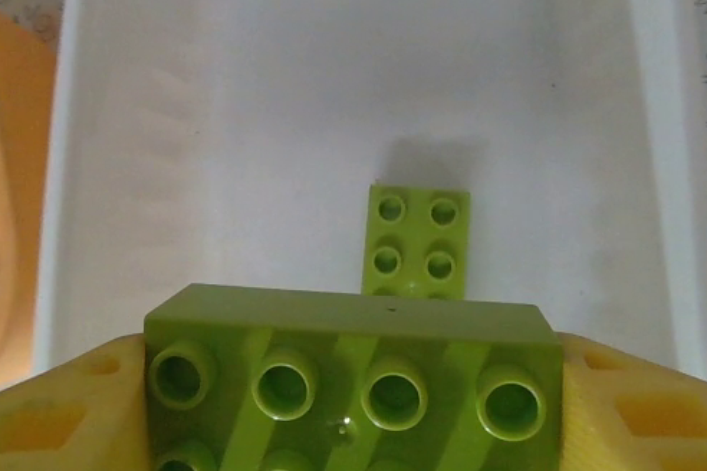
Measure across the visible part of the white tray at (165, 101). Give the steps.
Actual span ≈ 16.3 cm
Edges: (57, 89), (696, 97)
Span in the image = √((696 − 57)² + (97 − 89)²) = 639 px
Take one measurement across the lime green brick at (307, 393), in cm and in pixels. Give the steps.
Actual span ≈ 5.7 cm
Edges: (147, 393), (559, 393)
Span in the image = 559 − 147 = 412 px
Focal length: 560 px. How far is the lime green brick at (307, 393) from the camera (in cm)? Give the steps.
Depth = focal length × actual span / span in the image = 560 × 5.7 / 412 = 7.7 cm
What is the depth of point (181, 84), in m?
0.21
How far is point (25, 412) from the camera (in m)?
0.07
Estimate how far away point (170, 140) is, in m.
0.20
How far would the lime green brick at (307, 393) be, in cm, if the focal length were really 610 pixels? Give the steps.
Depth = focal length × actual span / span in the image = 610 × 5.7 / 412 = 8.4 cm
